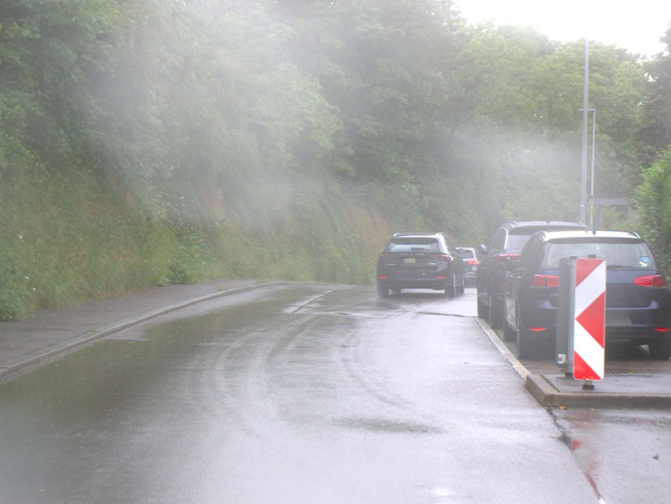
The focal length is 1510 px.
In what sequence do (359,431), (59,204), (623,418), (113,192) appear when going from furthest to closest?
1. (113,192)
2. (59,204)
3. (623,418)
4. (359,431)

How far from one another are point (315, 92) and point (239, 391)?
50115mm

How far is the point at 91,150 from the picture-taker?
28.1m

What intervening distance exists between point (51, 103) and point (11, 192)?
227 centimetres

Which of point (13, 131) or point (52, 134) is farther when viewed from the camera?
point (52, 134)

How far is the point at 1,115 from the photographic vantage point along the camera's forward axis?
2249 cm

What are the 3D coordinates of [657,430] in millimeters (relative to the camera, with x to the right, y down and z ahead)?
(2629, 1446, 12298)

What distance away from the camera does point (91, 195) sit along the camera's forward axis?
2798cm

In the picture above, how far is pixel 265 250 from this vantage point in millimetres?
49312

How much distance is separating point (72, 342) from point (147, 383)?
15393 mm

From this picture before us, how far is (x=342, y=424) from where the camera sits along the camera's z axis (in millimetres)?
12560

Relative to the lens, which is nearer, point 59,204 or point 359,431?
point 359,431

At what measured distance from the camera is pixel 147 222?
3294cm

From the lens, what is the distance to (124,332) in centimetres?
1996

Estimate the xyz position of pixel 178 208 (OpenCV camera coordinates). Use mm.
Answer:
(-3430, -949, 33168)

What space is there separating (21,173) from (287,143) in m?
32.9

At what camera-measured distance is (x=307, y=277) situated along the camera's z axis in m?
55.6

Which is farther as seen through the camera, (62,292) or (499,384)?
(62,292)

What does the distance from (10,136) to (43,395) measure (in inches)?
161

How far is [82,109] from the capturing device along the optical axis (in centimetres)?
2705

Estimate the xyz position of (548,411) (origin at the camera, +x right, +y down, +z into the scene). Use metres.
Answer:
(1.76, 1.31, 12.45)

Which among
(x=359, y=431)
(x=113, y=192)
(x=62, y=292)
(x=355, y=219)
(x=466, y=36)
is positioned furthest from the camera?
(x=466, y=36)

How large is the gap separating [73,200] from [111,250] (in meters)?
1.72
